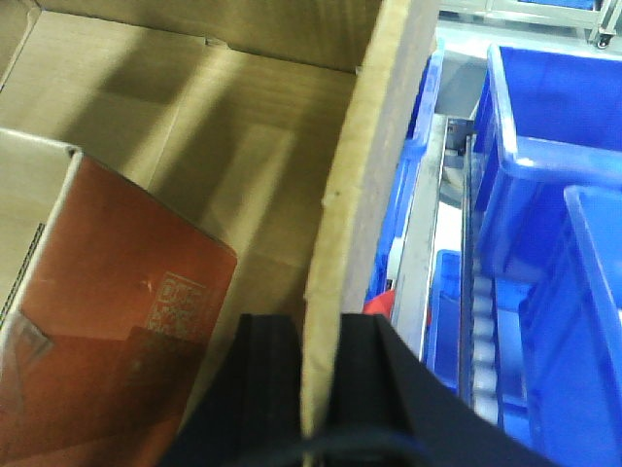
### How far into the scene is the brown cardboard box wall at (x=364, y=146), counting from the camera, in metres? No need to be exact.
0.10

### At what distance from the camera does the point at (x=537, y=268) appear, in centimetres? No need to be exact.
55

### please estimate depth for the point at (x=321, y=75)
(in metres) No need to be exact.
0.32

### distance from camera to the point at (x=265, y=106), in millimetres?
307

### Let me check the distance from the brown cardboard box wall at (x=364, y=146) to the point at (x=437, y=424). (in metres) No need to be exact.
0.05

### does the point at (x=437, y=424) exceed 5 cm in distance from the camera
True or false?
true

